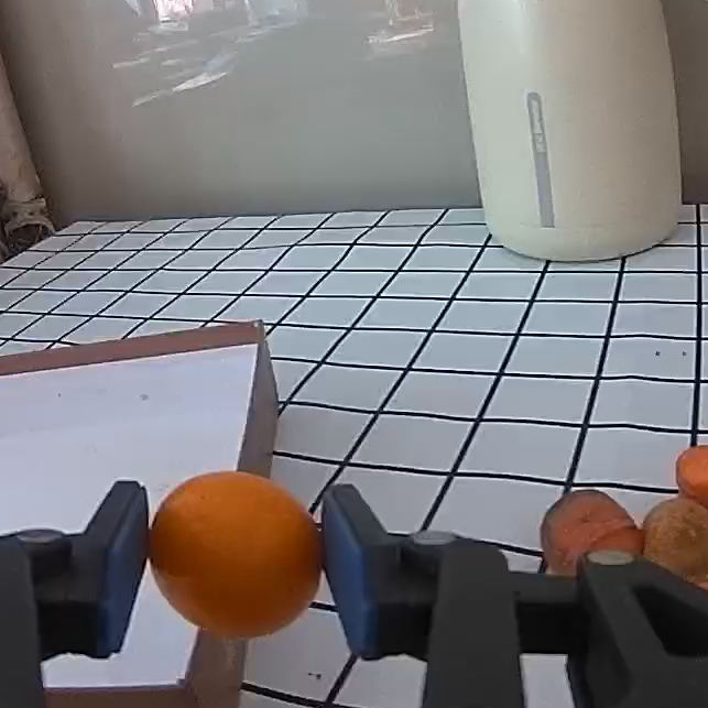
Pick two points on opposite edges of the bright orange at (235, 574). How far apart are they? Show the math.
Physical span ≈ 2.7 cm
Endpoints: (235, 471), (235, 636)
Span in the image = 636 - 471 = 165 px
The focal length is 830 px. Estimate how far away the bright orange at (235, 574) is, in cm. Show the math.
Distance = focal length × physical span / span in the image = 830 × 2.7 / 165 = 13.6 cm
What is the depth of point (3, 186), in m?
0.818
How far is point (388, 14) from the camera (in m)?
0.595
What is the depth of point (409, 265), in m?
0.519
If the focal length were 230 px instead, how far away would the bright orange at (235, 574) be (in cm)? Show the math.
Distance = focal length × physical span / span in the image = 230 × 2.7 / 165 = 3.8 cm
